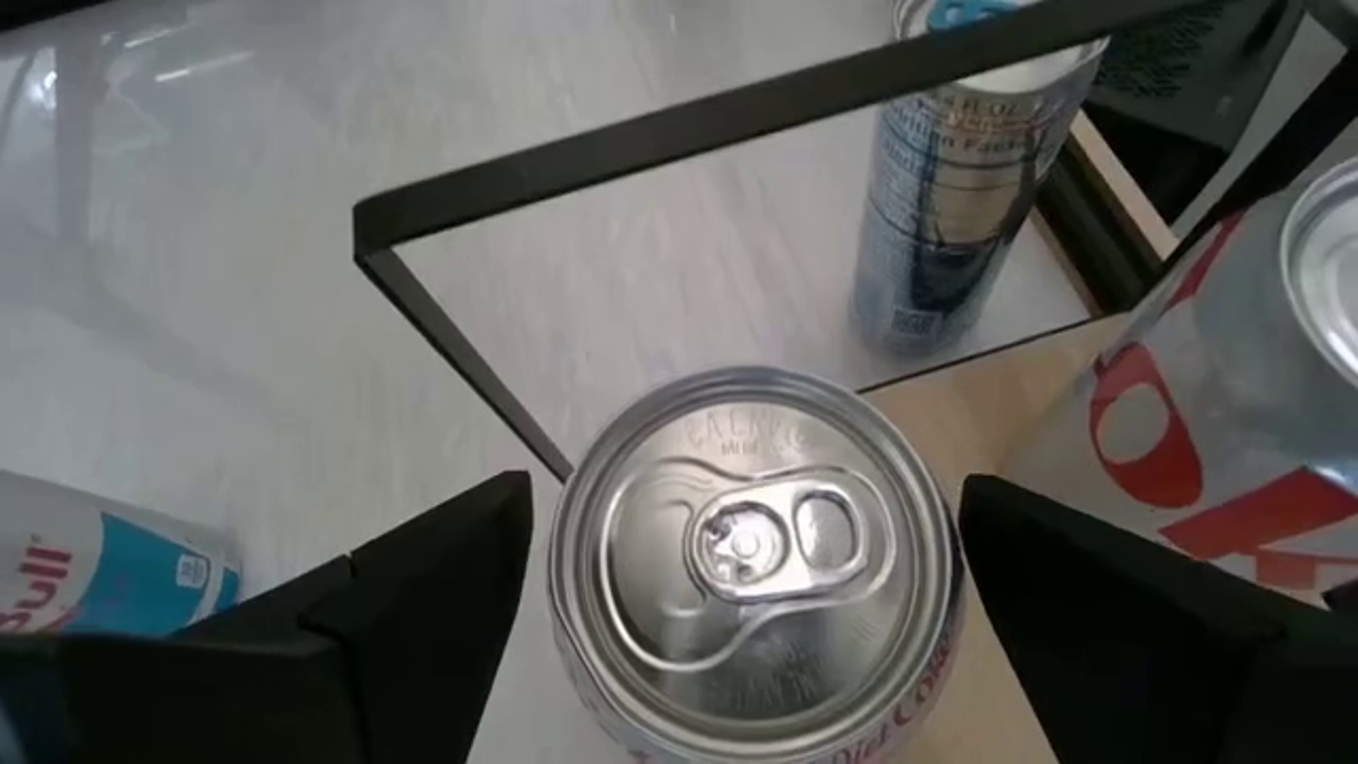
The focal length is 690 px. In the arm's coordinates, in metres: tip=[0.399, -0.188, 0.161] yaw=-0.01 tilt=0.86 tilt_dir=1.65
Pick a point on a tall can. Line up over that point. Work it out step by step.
Tall can: pixel (756, 559)
Spot straight below the gripper: (755, 503)
Offset right in the image ≈ 0.000 m
Offset up in the image ≈ -0.011 m
Image right, in the arm's axes = (cos(yaw), sin(yaw)) = (cos(-0.01), sin(-0.01)) = (1.000, -0.010)
Image up, in the arm's axes = (-sin(yaw), cos(yaw)) = (0.010, 1.000)
Move = offset right × image right + offset up × image up = 0.000 × (1.000, -0.010) + (-0.011) × (0.010, 1.000) = (0.000, -0.011) m
Goal = tip + move = (0.399, -0.188) + (0.000, -0.011) = (0.399, -0.199) m
Distance to move = √(0.000² + (-0.011)²) = 0.011 m
Already lined up (within 0.02 m)? 0.011 < 0.02, so yes
